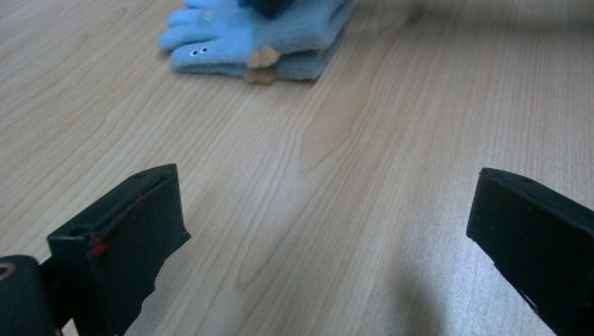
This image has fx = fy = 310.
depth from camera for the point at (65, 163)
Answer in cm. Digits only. 16.8
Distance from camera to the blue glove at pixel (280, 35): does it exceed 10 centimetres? Yes
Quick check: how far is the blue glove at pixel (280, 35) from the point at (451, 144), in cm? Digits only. 10.9
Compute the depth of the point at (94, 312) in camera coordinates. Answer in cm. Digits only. 6.1
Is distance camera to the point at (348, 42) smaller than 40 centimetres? Yes
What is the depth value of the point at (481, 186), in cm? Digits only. 8.3
